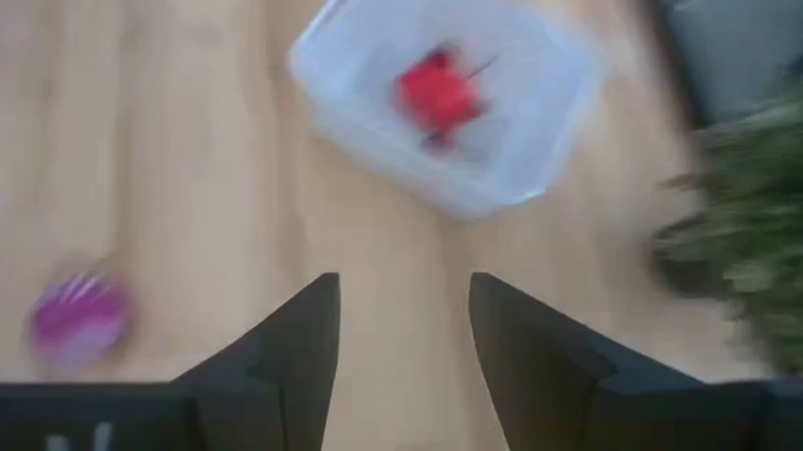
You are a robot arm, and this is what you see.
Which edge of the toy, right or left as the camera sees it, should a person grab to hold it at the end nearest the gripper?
right
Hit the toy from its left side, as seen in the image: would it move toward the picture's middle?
yes
